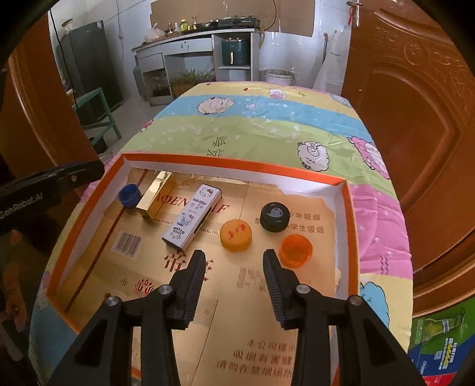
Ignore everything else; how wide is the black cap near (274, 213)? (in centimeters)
about 2.8 cm

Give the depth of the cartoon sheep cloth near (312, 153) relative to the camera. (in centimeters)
about 24.9 cm

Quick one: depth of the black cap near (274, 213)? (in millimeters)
about 175 mm

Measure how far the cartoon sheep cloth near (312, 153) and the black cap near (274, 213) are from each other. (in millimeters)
about 138 mm

